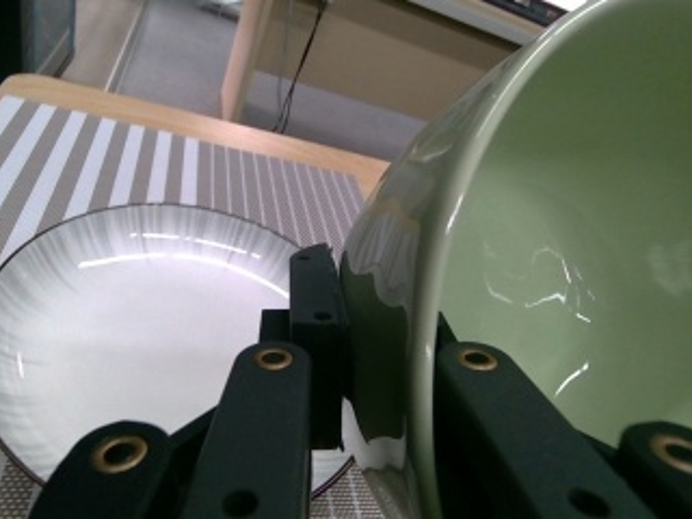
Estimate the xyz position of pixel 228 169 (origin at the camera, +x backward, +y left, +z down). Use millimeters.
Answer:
(-381, 98, -74)

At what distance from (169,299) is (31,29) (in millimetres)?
1298

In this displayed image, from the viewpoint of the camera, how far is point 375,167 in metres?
0.496

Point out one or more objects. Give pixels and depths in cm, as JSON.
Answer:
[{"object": "plate", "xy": [128, 325], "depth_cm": 22.7}, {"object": "bowl", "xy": [604, 236], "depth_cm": 17.2}]

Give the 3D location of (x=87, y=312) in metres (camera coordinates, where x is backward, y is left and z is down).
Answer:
(-0.220, 0.127, 0.026)

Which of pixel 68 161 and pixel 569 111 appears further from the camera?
pixel 68 161

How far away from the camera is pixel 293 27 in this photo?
4.756 ft

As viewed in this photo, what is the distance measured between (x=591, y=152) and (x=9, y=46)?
134.7cm

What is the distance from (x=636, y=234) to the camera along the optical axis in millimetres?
171

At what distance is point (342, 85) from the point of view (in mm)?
1614

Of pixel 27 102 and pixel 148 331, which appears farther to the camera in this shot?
pixel 27 102

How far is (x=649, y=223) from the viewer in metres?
0.169

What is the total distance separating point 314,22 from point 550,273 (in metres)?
1.482

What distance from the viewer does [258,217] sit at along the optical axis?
0.346 m

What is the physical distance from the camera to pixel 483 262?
0.529 ft

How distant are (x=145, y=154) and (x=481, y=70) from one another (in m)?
1.610

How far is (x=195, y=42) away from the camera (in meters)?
2.465

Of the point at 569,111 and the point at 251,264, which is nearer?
the point at 569,111
